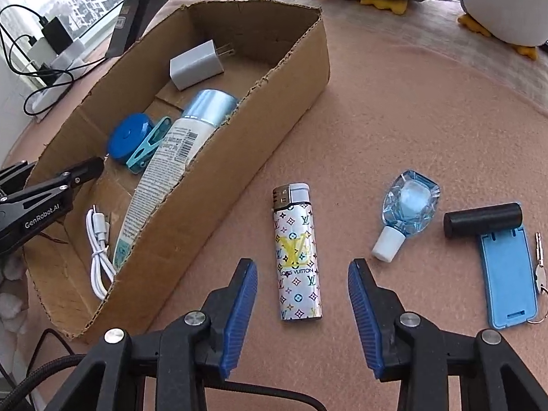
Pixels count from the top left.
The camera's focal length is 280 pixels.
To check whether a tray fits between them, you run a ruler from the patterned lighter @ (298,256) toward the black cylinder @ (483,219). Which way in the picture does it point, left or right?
right
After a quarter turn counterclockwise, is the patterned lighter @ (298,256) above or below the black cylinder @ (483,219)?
below
